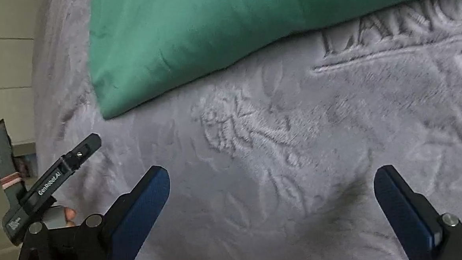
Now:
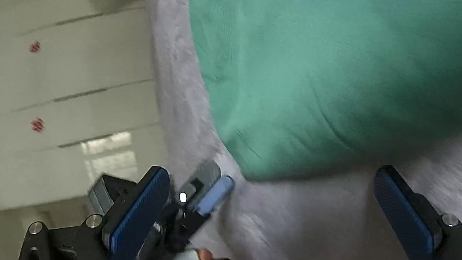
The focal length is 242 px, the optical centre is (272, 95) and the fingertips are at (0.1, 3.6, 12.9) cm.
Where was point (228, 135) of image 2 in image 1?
[98, 77]
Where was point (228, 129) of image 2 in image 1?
[99, 73]
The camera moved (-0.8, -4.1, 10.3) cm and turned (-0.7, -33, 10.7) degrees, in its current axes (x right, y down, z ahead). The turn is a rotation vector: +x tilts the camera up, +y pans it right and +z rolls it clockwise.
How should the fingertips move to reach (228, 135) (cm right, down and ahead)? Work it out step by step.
In image 1: (98, 77)
Lens distortion: significant, but it mostly cancels in the depth
With the camera's turn undone = (98, 77) rotated by (0.7, 33, -10.7) degrees = (259, 92)
Disparity in y = 92 - 135 = -43 px
Pixels from centre = 92 - 95 = -3 px
Depth = (focal length · move down - pixels from centre · move ahead) / disparity = (242 · (-4.1) - (-3) · 10.3) / (-43) = (-992.2 - (-30.9)) / (-43) = -961.3 / (-43) = 22.4 cm
Right of the camera = (x - centre x) · depth / focal length = (228 - 272) · 22.4 / 242 = -4.1 cm
Down from the camera = (y - centre y) · depth / focal length = (135 - 95) · 22.4 / 242 = 3.7 cm
Offset = (right, down, depth) - fingertips = (-4.1, 3.7, 22.4) - (0.1, 3.6, 12.9) = (-4.2, 0.1, 9.5) cm
Between the fingers? no
